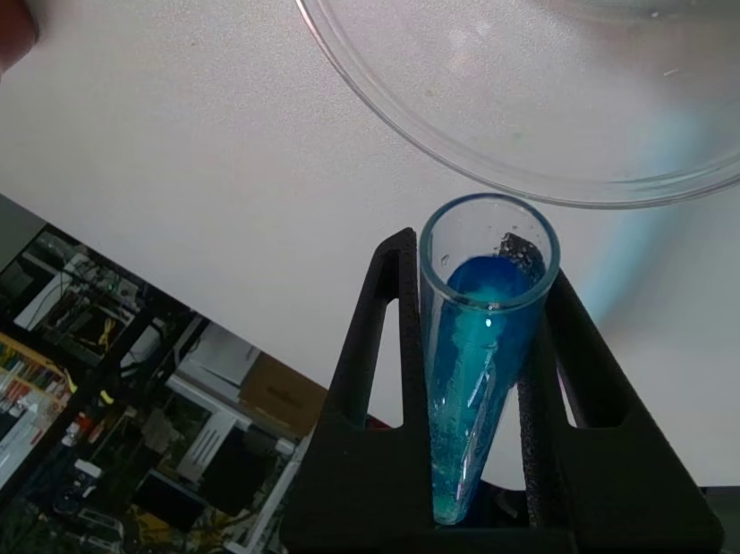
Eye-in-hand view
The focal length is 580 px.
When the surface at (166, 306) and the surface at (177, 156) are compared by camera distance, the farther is the surface at (166, 306).
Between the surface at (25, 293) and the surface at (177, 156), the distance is 2.82 meters.
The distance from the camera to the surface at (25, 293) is 2.70 meters.
